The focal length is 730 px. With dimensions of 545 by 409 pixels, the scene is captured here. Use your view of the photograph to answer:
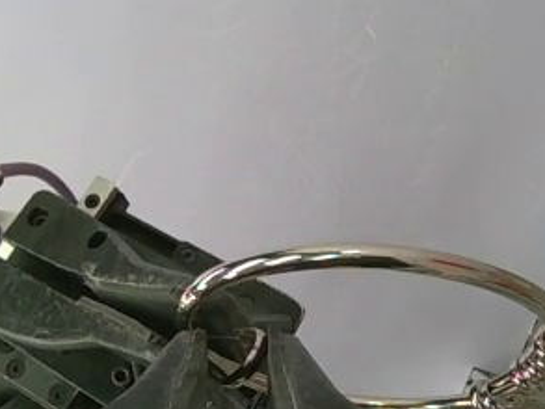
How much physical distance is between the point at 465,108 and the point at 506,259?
17.0 cm

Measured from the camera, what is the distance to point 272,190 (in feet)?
2.403

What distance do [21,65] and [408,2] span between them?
373 millimetres

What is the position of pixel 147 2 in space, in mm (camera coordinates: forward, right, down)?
(682, -115, -184)

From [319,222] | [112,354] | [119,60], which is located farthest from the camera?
[319,222]

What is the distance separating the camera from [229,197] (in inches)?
28.57

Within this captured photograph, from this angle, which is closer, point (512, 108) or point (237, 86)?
point (237, 86)

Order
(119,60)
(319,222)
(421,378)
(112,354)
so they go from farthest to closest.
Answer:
(421,378) > (319,222) > (119,60) > (112,354)

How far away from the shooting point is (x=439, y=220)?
77.3cm

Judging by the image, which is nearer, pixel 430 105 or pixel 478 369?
pixel 430 105

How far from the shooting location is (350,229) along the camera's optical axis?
755 mm

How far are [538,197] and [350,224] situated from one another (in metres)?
0.209

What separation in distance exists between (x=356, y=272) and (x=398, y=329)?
3.27 inches

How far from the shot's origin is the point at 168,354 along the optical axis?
0.416 ft

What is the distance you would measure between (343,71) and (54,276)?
0.542 meters

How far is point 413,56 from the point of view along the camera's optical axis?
740 mm

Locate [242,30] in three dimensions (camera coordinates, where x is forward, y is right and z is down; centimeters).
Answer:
(70.3, -2.9, -16.3)

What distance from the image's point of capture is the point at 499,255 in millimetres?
793

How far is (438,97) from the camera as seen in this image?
75.1cm

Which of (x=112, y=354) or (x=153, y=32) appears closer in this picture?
(x=112, y=354)

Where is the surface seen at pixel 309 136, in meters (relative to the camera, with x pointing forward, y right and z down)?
(0.731, 0.036, -0.066)

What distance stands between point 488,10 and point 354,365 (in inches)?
15.27

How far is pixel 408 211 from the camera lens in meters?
0.764
